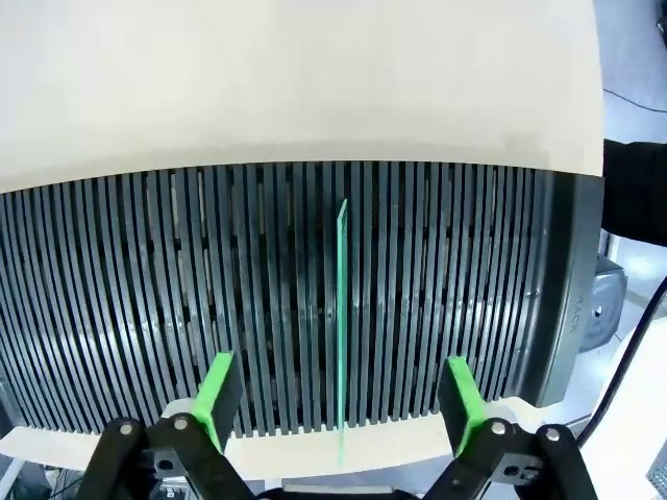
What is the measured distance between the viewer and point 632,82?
1.179 m

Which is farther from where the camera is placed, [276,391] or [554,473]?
[276,391]

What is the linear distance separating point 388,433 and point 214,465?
227 mm

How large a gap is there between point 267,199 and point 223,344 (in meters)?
0.089

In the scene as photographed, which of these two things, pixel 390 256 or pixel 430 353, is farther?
pixel 430 353

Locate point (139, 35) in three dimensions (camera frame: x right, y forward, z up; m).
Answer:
(-0.119, 0.177, 0.137)

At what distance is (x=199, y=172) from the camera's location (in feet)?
0.623

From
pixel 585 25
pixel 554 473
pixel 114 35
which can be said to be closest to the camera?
pixel 554 473

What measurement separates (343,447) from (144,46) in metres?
0.319

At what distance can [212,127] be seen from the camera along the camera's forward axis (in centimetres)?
20.2

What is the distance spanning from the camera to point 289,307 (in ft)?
0.701

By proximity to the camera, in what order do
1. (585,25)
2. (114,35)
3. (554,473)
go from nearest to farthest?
1. (554,473)
2. (114,35)
3. (585,25)

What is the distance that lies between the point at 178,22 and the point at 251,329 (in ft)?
0.635

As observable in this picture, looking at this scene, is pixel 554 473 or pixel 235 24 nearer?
pixel 554 473

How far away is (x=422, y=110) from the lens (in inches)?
8.69

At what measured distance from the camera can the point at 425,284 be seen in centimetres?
22.6

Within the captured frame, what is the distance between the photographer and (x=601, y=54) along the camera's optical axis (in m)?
1.117

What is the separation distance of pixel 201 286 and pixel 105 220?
0.223ft

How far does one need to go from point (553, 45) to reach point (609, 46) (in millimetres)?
1571

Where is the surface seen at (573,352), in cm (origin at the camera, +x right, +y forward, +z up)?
(18.4, 23.8, -7.1)

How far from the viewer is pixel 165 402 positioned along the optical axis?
216 millimetres

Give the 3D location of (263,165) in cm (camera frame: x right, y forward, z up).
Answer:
(-3.8, 19.5, 5.1)

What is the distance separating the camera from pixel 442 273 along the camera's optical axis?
226mm
